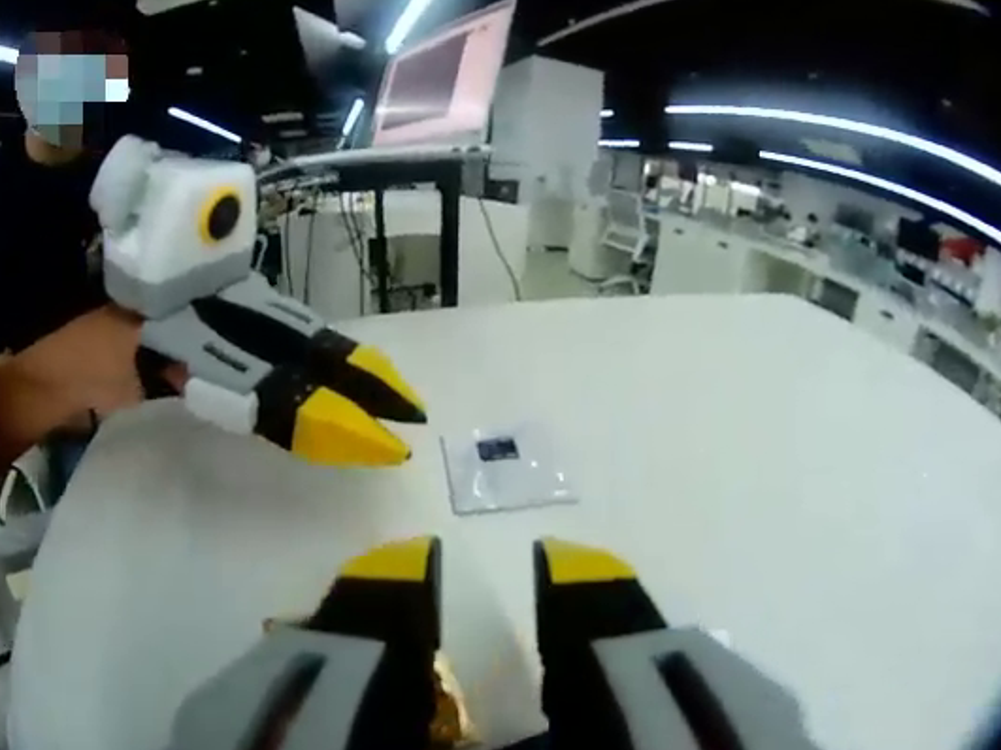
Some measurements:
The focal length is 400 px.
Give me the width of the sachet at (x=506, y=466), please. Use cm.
6.8cm
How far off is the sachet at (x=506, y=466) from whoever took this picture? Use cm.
21.0cm
